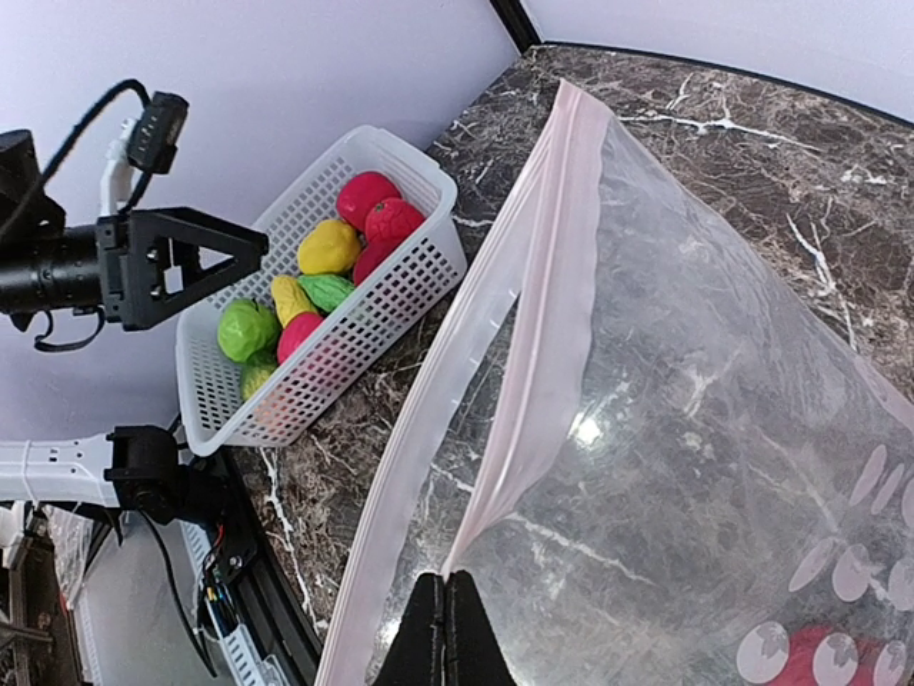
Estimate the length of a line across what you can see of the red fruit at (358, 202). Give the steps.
True span ≈ 6.7 cm
Endpoints: (342, 218), (386, 178)
Span in pixels = √((386 - 342)² + (218 - 178)²) = 59 px
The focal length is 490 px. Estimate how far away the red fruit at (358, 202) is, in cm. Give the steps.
Distance from the camera = focal length × true span / span in pixels = 490 × 6.7 / 59 = 55.6 cm
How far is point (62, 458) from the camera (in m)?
0.37
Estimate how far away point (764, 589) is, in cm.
22.7
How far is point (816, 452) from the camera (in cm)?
24.5
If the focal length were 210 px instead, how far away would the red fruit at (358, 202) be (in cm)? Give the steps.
Distance from the camera = focal length × true span / span in pixels = 210 × 6.7 / 59 = 23.8 cm
